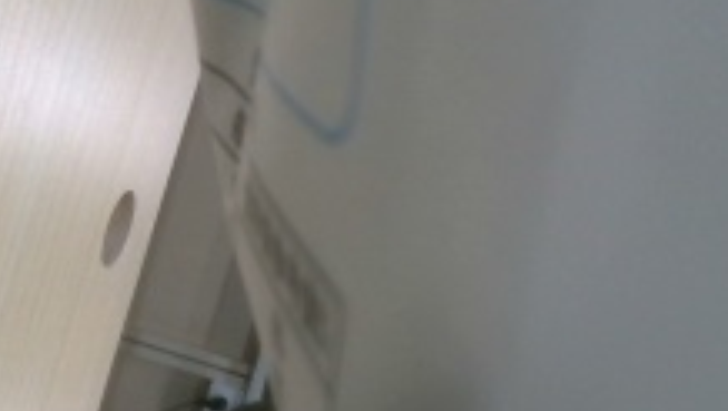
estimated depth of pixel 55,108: 29.6 cm
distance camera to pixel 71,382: 43.3 cm
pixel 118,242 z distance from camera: 44.7 cm
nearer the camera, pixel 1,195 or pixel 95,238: pixel 1,195
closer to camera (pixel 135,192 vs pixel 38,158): pixel 38,158
